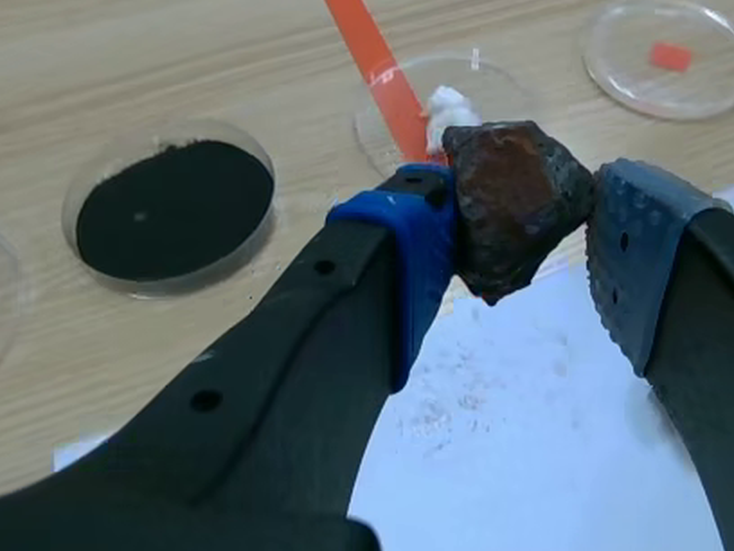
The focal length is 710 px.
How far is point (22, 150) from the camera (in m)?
0.33
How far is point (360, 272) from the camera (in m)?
0.10
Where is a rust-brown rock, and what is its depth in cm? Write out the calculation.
Position in the image: (522, 188)
Edges: (462, 216), (592, 201)
Size in the image = √((592 − 462)² + (216 − 201)²) = 131 px
True size ≈ 2.5 cm
Depth = focal length × true size ÷ size in the image = 710 × 2.5 ÷ 131 = 13.5 cm
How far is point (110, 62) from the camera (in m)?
0.37
